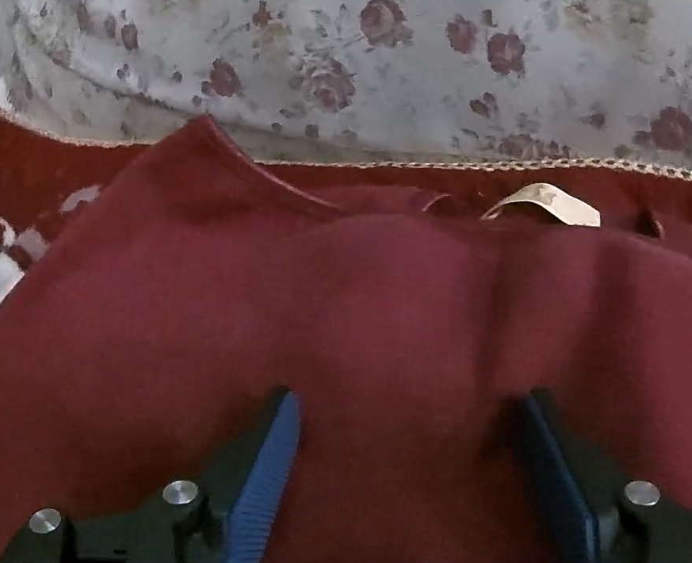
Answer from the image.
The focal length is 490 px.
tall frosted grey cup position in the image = No tall frosted grey cup in view.
